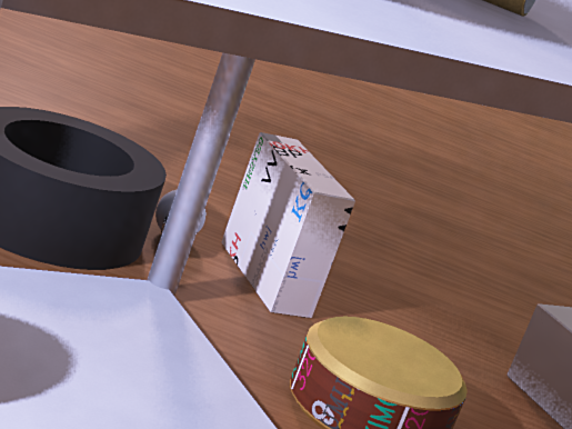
So how far is the spot at pixel [106, 283] from the box near [287, 225], in cm?
11.5

From this vantage point, how far off is the can near [378, 387], in cm?
64.9

Would you say the box near [287, 225] lies more than 100 cm from where the camera is? (Y/N)
N

need distance the spot at pixel [53, 247] to the can near [378, 387]
[cm]
19.9

Between the spot at pixel [1, 280] and the spot at pixel [171, 392], how far is it, in cm?
11.2

depth from camera for the spot at pixel [50, 200]
[cm]
72.3

Need depth of the spot at pixel [106, 283] from the camera. [cm]
71.5

If you stretched a string from the spot at pixel [238, 256] straight to the spot at pixel [50, 200], how long would it be, in cm?
14.3

